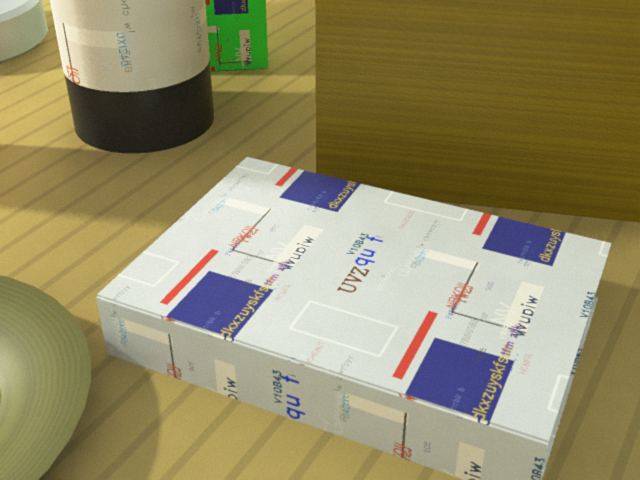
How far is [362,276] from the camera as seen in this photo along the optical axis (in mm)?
350

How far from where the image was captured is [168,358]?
34.1 centimetres

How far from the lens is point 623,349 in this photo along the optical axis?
0.360m

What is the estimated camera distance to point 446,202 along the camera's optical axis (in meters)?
0.456

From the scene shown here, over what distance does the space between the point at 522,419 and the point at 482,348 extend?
3.6 centimetres

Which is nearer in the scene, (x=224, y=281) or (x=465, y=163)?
(x=224, y=281)

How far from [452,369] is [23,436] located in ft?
0.518

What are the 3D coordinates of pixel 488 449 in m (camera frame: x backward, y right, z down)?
(-0.290, 0.058, 0.072)

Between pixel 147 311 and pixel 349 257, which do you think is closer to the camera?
pixel 147 311

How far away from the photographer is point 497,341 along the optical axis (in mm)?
317

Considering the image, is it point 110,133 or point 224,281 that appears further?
point 110,133

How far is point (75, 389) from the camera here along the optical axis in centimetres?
32.1

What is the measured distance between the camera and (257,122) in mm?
534

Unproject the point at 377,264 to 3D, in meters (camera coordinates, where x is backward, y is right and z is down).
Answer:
(-0.357, 0.024, 0.010)

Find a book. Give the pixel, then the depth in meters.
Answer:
[367, 316], 0.329 meters

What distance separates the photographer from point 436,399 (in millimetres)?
293

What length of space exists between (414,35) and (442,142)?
59mm

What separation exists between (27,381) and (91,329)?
0.045 meters
